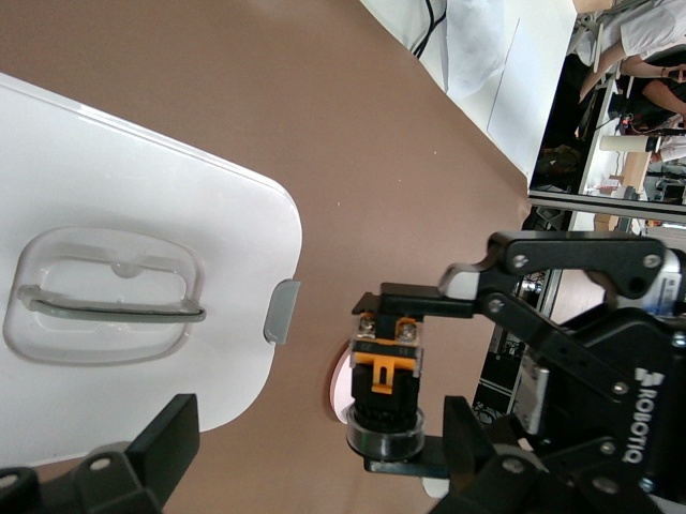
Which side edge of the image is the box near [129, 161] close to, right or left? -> left
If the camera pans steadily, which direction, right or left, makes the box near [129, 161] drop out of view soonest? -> right
